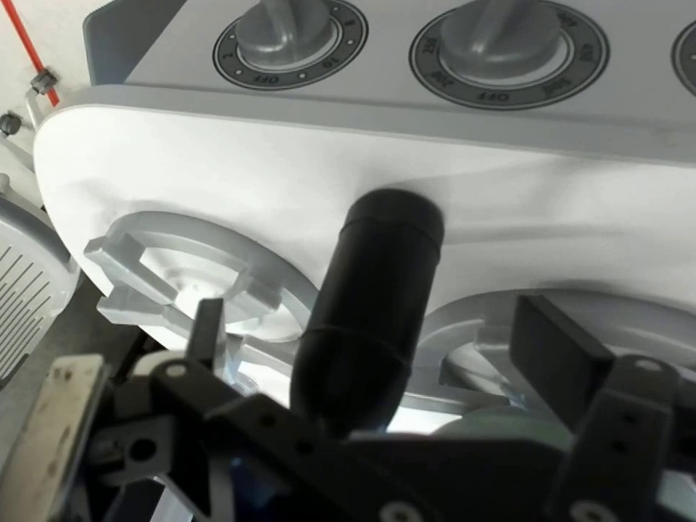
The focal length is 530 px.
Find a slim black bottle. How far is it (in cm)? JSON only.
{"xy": [375, 297], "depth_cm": 14.7}
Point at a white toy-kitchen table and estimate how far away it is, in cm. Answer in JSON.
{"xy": [218, 163], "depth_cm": 18.8}
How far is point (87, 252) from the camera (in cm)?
24.0
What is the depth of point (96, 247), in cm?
23.7
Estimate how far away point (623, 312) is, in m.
0.168
